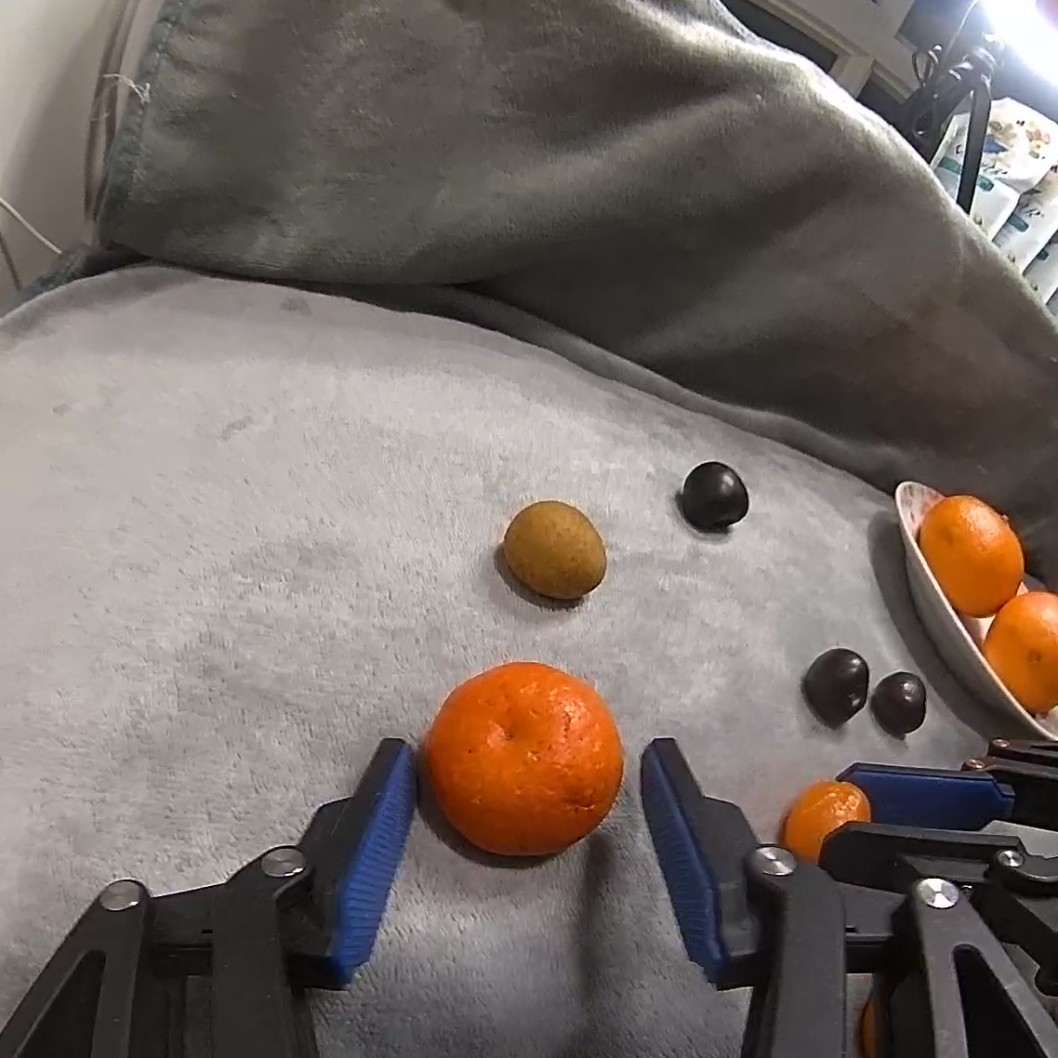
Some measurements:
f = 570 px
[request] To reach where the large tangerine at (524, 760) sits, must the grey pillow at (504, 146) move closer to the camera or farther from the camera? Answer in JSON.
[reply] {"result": "closer"}
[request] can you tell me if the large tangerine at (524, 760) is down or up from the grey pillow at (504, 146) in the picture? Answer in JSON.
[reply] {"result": "down"}
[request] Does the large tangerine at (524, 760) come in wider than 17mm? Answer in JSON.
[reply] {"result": true}
